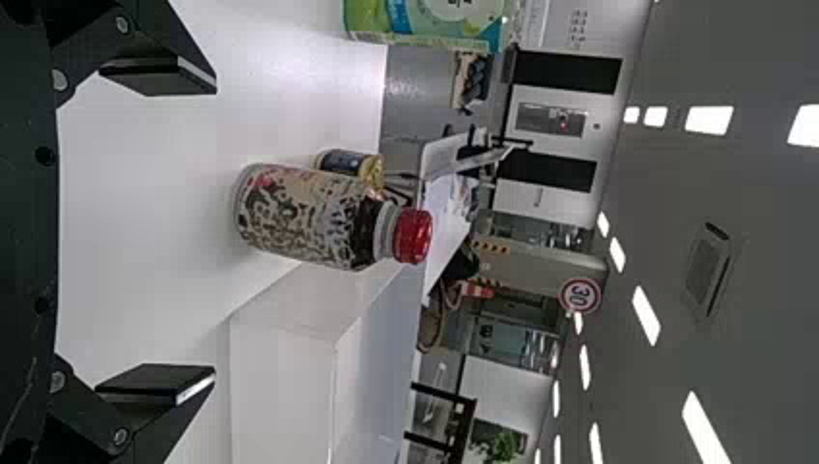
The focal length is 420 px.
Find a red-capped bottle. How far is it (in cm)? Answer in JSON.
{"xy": [313, 217], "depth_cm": 26.7}
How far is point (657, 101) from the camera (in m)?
6.554
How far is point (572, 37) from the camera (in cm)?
790.4
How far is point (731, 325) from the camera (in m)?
3.362
